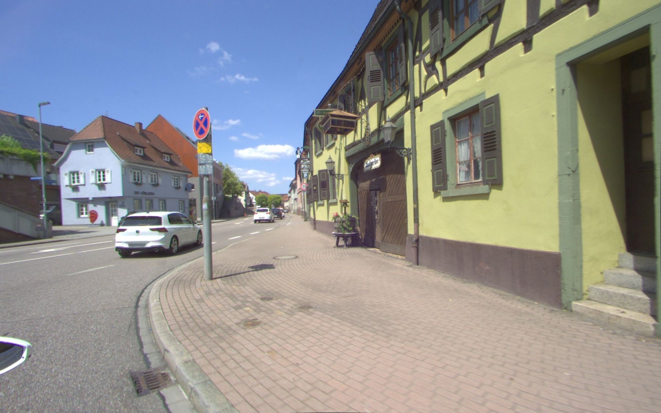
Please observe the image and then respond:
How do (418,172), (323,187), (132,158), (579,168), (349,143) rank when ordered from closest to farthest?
(579,168) → (418,172) → (349,143) → (323,187) → (132,158)

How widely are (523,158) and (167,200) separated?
3796 cm

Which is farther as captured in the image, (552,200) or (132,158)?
(132,158)

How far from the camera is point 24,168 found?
22.6 meters

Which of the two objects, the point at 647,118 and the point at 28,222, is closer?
the point at 647,118

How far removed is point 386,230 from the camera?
1064 cm

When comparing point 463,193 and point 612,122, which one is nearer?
point 612,122

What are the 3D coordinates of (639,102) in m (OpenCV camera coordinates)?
(4.10, -1.41, 4.49)

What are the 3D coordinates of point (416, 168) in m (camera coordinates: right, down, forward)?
(2.00, -0.99, 7.93)

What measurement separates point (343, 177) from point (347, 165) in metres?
0.53

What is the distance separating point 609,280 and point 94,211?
3663 cm

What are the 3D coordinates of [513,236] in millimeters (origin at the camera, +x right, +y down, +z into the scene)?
(2847, 364, 5281)

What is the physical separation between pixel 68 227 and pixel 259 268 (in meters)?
29.1

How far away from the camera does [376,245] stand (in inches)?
462

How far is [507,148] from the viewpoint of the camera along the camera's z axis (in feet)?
17.5

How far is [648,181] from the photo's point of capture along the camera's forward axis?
4417 mm

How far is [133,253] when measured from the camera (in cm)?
1172

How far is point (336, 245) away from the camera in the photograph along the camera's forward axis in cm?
1266

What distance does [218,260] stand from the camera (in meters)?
9.74

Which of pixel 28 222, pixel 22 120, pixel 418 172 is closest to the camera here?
pixel 418 172

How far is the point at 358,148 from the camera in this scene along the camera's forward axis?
11.7 m

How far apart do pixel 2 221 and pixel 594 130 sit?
26307 millimetres

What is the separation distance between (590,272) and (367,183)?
8.23 metres
